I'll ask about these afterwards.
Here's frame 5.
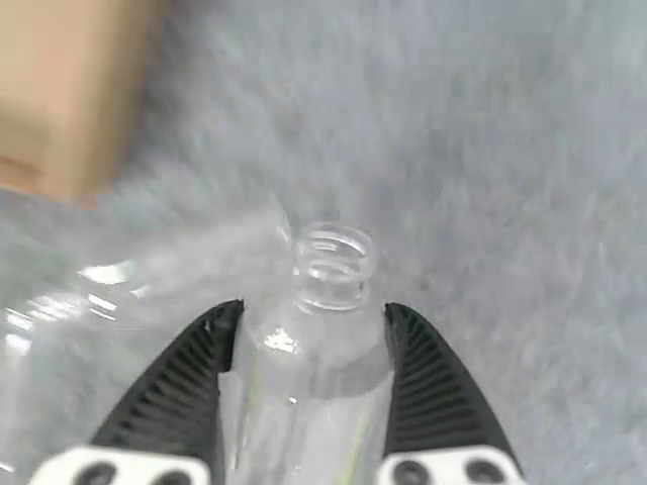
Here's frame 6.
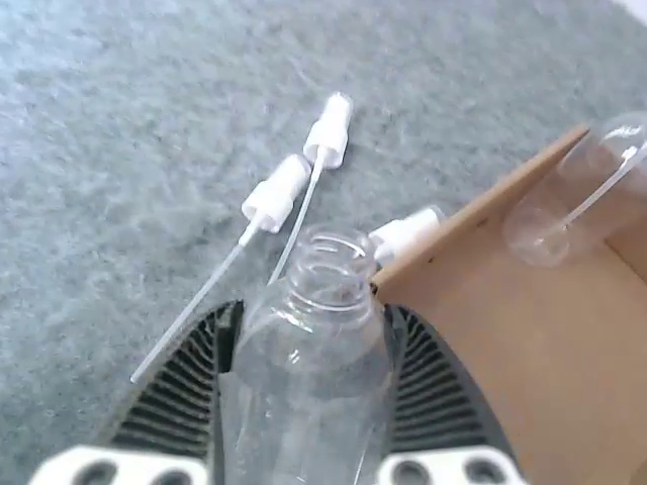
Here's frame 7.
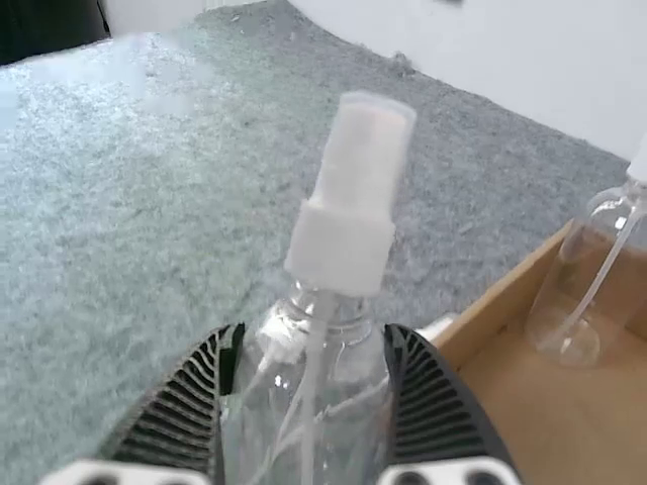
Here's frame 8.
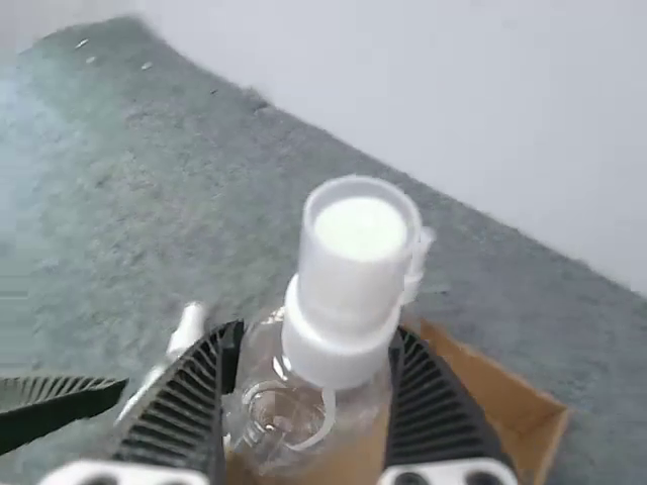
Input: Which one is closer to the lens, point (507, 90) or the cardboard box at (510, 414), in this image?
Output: Going with the cardboard box at (510, 414).
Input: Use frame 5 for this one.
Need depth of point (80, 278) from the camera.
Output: I'd say 8.6 in.
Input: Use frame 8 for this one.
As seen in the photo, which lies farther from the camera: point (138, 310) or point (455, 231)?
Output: Point (455, 231), by depth.
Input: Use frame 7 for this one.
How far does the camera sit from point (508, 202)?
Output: About 16.3 in.
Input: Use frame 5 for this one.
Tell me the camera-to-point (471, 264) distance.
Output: The camera is 9.8 in from point (471, 264).
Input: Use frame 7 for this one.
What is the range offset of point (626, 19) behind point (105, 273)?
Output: Point (626, 19) sits 4.1 in further back.
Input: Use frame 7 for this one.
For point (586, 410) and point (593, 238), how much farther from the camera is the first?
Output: 1.5 in, approximately.
